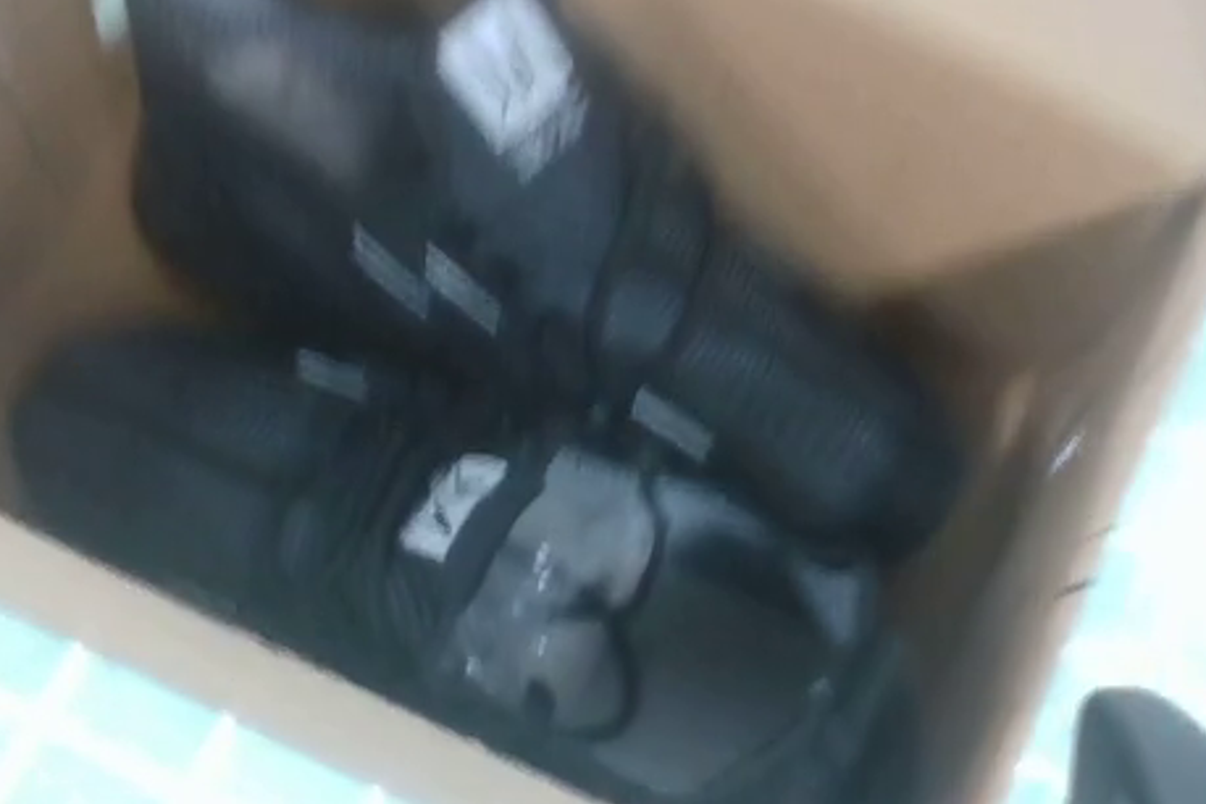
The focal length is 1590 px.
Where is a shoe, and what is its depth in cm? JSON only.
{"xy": [419, 187], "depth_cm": 43.6}
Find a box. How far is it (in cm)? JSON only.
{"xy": [986, 88], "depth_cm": 42.0}
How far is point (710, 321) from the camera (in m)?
0.452
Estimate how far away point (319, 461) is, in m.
0.425
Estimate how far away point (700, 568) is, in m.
0.427
